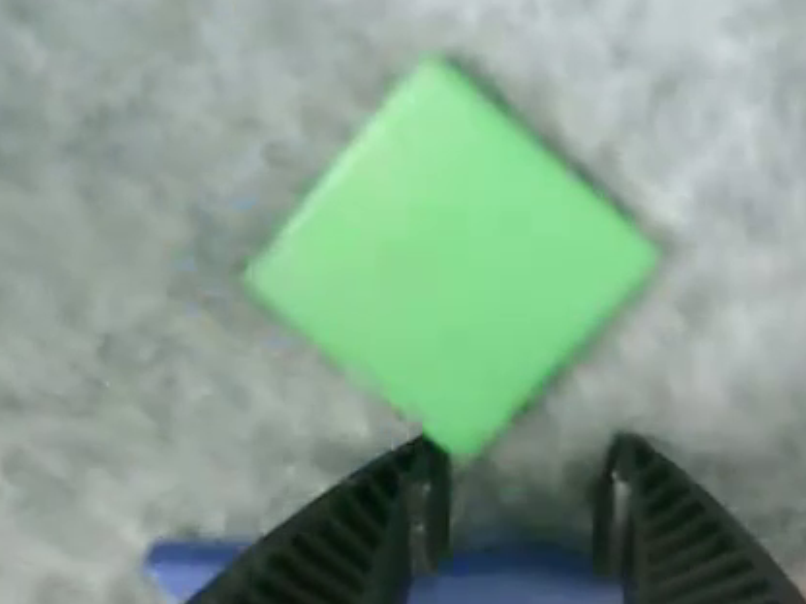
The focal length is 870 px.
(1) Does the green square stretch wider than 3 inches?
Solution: no
